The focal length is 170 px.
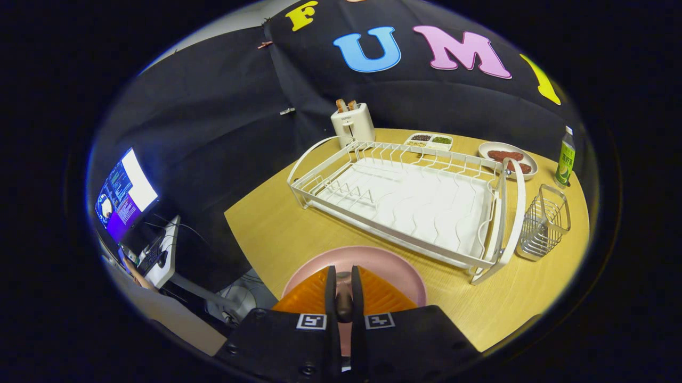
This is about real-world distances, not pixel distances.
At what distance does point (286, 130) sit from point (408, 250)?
0.990 m

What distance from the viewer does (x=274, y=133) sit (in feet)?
2.925

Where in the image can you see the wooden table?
[266,229]

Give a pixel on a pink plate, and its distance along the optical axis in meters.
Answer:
[391,263], 0.235 meters

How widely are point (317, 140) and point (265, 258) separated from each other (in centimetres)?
89.3

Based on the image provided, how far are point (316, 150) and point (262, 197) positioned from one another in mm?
348

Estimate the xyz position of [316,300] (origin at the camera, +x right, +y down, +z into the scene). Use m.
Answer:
(-0.017, 0.069, 0.085)

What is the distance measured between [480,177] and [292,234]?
459 mm

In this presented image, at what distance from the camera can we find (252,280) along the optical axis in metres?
1.148

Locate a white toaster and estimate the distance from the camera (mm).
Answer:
[353,122], 511 mm

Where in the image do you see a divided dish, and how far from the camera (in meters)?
[429, 140], 0.526 meters

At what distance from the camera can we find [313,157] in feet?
2.236

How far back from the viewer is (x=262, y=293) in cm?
102.1

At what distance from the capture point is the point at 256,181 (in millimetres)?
939

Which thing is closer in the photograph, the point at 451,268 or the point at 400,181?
the point at 451,268

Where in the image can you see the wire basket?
(545,223)

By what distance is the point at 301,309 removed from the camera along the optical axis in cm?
7.5

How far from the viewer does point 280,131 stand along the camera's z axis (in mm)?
909

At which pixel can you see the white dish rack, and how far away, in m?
[405,197], 0.353 m

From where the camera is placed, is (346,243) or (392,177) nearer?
(346,243)

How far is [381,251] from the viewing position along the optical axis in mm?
245

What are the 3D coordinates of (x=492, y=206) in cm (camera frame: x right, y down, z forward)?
(28.5, 1.7, 25.0)

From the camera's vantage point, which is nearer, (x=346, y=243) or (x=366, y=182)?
(x=346, y=243)
